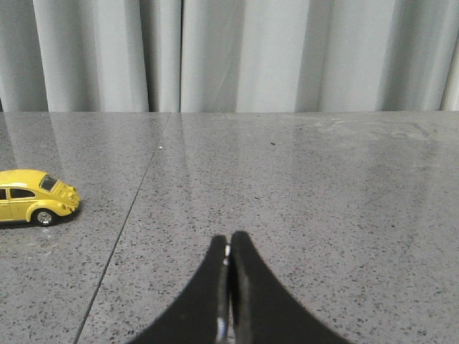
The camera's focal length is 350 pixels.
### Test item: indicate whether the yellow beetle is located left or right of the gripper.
The yellow beetle lies to the gripper's left.

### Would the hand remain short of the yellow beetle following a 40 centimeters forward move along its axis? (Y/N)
N.

